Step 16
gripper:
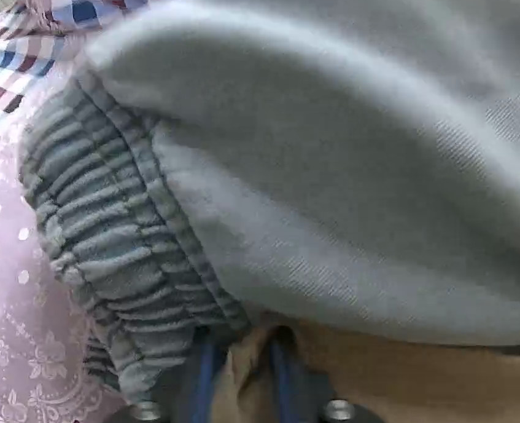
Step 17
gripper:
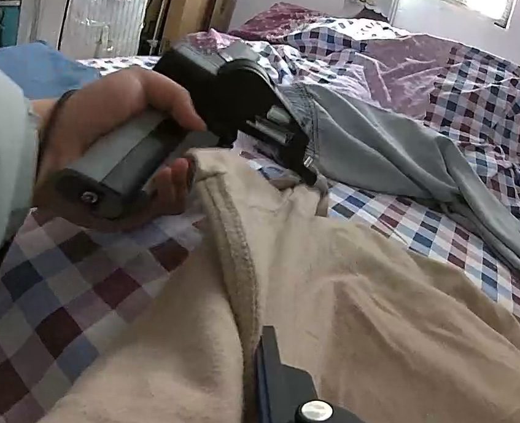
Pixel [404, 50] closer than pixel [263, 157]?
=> No
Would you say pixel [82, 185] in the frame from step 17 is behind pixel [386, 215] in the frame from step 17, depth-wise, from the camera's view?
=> No
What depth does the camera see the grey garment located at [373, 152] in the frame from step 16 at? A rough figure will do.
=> Roughly 9 cm
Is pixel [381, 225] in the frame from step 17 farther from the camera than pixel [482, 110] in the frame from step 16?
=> Yes
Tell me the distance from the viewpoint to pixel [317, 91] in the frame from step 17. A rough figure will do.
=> Roughly 56 cm
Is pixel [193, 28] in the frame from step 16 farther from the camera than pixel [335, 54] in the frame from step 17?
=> No
